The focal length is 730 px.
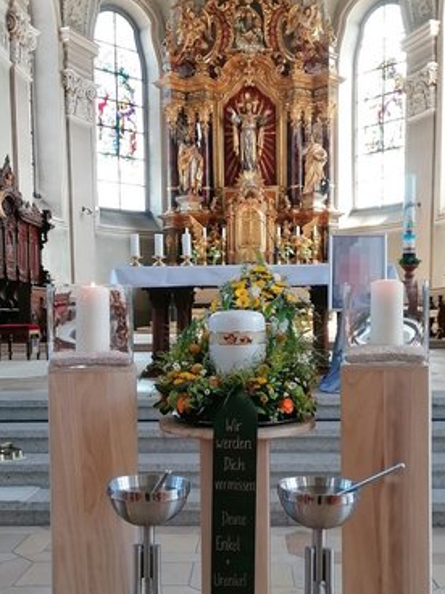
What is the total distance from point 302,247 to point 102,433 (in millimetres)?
13272

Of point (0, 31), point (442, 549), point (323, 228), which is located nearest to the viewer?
point (442, 549)

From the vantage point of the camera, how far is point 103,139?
1754 cm

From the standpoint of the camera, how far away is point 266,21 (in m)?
17.0

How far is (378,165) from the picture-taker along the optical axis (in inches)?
687

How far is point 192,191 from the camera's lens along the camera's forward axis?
53.9ft

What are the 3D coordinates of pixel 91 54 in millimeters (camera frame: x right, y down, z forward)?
(-2908, -5339, 16762)

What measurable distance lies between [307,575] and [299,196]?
15.2 meters

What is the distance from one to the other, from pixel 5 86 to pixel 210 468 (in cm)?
1290

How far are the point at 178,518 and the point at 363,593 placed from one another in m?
2.09

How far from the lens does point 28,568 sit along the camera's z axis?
11.4ft

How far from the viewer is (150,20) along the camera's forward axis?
58.7 ft

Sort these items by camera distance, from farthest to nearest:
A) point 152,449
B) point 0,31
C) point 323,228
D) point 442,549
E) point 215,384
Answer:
point 323,228
point 0,31
point 152,449
point 442,549
point 215,384

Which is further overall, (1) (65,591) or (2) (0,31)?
(2) (0,31)

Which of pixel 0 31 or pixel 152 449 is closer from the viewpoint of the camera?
pixel 152 449

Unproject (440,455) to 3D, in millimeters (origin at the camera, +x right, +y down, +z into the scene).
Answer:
(1435, 1042, 4687)

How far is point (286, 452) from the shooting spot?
15.8 ft

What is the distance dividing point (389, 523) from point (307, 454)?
264 centimetres

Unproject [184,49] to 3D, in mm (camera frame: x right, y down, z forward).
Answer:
(-835, -5447, 16749)

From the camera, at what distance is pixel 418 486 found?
2.17m

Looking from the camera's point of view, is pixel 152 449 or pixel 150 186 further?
pixel 150 186

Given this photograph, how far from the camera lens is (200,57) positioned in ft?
55.4

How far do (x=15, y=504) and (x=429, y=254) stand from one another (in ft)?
42.7
